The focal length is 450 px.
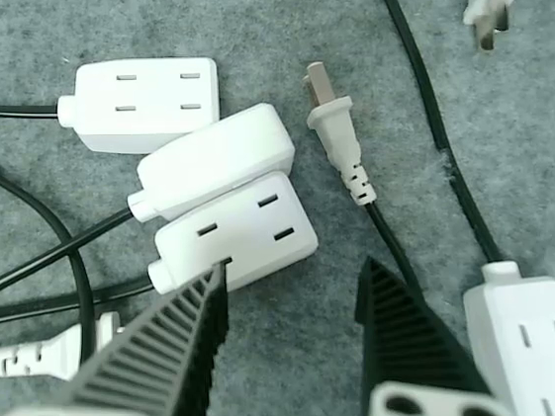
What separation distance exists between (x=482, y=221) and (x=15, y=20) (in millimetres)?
165

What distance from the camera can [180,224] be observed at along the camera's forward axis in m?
0.126

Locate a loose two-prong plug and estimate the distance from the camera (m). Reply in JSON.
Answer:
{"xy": [334, 131], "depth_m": 0.135}

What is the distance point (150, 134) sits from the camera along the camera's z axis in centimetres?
12.8

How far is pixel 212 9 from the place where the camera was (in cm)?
14.9

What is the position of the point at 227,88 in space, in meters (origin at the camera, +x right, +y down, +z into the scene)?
(-0.017, -0.040, 0.147)

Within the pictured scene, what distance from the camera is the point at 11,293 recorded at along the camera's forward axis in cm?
13.5

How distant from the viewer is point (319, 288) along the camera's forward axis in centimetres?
14.1

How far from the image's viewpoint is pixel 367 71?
0.150 metres

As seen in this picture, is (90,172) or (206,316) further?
(90,172)

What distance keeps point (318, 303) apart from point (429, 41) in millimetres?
94

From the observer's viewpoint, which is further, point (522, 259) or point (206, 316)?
point (522, 259)

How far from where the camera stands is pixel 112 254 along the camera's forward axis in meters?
0.138

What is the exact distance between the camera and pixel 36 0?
0.146m

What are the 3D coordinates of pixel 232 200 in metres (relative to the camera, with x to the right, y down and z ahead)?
(-0.013, -0.002, 0.126)

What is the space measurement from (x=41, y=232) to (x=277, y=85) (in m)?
0.088

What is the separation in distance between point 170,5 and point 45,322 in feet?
0.356
